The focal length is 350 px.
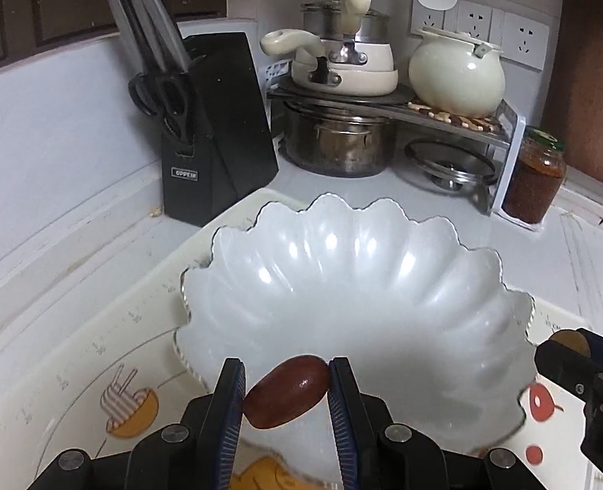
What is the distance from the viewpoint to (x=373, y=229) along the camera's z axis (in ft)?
1.188

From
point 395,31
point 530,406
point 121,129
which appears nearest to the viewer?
point 530,406

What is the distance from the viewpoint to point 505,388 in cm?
21.4

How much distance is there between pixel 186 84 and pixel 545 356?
367 millimetres

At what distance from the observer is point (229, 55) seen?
34.8 cm

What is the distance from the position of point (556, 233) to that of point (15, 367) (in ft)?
2.529

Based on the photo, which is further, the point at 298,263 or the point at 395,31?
the point at 395,31

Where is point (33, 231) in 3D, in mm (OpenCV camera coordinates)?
(-300, -24, 312)

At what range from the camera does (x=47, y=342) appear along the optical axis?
0.274 m

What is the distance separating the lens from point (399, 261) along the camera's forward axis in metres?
0.355

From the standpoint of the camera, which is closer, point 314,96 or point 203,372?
point 203,372

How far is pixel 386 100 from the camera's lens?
0.499 m

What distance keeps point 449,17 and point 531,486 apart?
0.692 m

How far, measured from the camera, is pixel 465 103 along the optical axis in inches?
18.10

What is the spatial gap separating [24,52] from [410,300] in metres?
0.520

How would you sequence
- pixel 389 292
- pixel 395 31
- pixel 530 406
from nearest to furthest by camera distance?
pixel 530 406 → pixel 389 292 → pixel 395 31

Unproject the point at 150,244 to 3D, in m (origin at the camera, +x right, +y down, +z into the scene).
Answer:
(-0.186, -0.004, 0.406)

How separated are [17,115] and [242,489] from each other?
0.395 m

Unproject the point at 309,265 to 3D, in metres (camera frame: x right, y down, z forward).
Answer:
(0.008, 0.020, 0.350)

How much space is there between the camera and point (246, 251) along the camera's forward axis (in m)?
0.319

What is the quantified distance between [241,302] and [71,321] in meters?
0.185

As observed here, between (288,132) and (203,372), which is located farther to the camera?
(288,132)

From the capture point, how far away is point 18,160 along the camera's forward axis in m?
0.271
